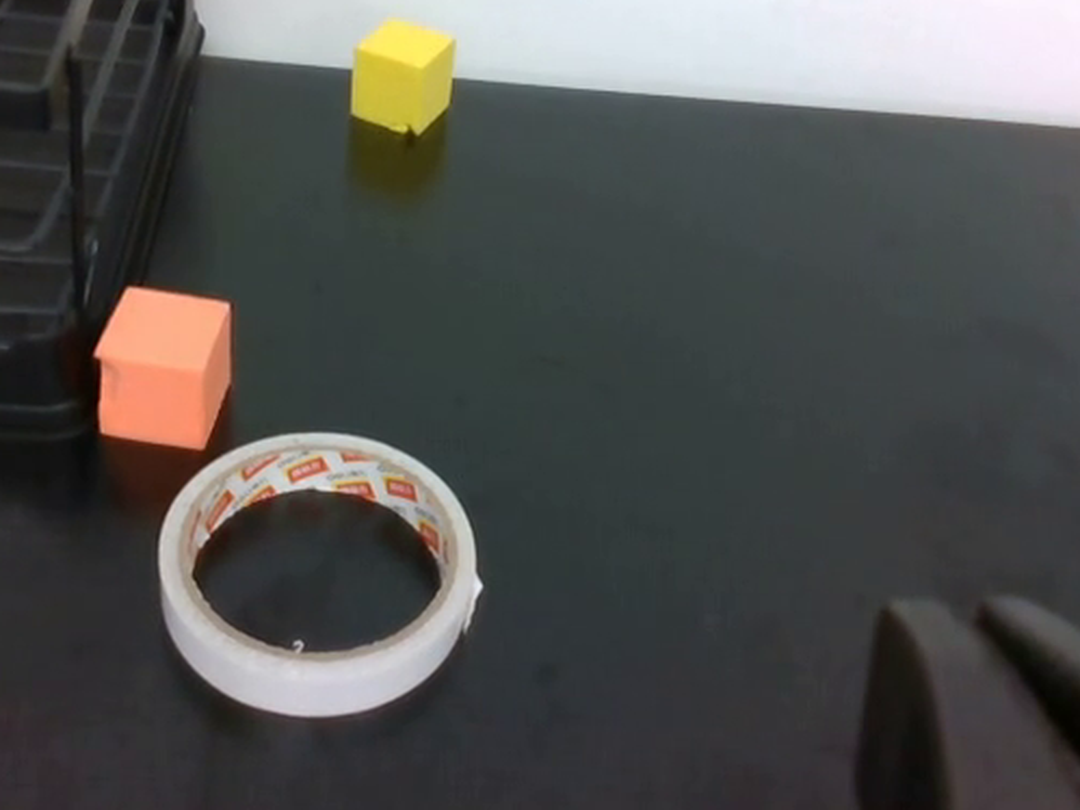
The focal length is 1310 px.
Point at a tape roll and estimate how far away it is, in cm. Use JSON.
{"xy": [297, 683], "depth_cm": 37.3}
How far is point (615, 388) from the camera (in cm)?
50.8
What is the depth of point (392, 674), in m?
0.381
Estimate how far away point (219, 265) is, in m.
0.539
